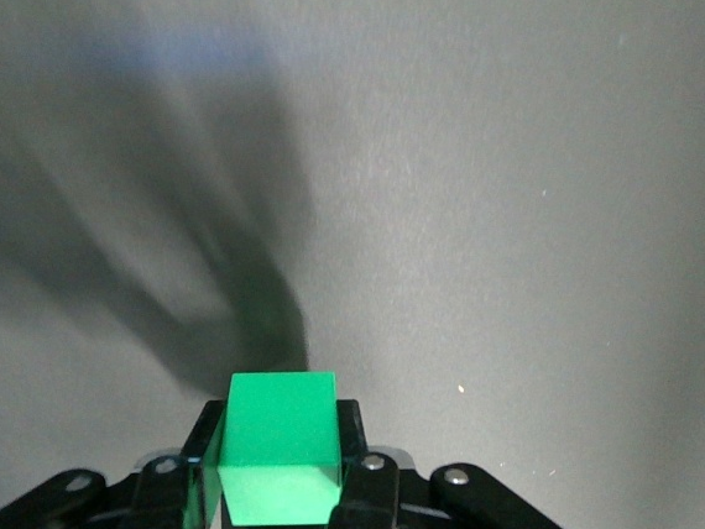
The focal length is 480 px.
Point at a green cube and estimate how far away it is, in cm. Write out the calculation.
Pixel: (280, 460)
Endpoints: (277, 374), (281, 524)
Span in the image = sqrt((281 - 277)^2 + (524 - 374)^2) = 150 px
True span: about 4.4 cm
Depth = focal length * true span / span in the image = 480 * 4.4 / 150 = 14.1 cm
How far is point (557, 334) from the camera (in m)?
0.210
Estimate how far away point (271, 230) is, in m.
0.157
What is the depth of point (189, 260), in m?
0.157
